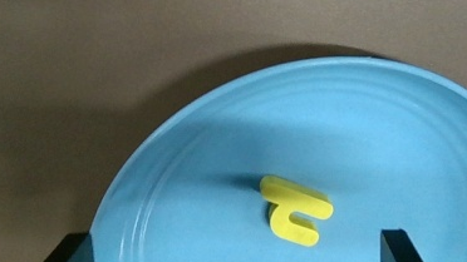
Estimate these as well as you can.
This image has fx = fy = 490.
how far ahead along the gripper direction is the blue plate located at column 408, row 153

5.0 centimetres

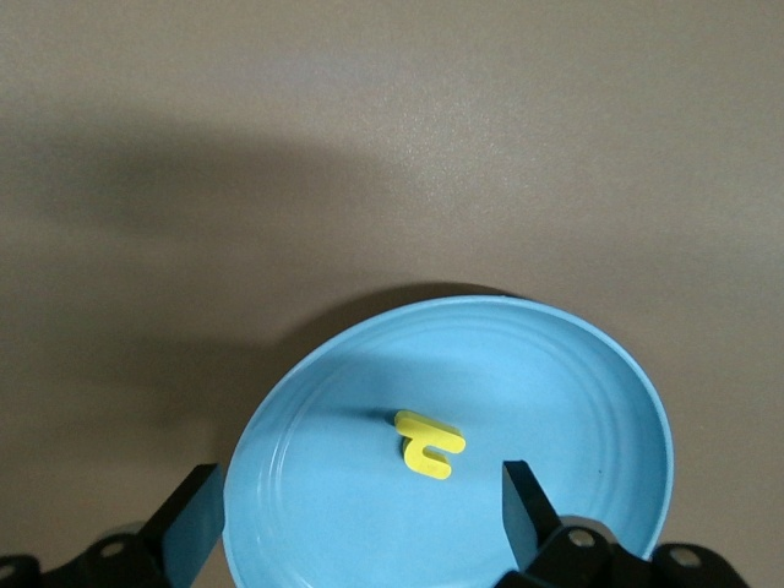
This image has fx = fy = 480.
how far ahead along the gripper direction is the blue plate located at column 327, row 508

4.6 centimetres

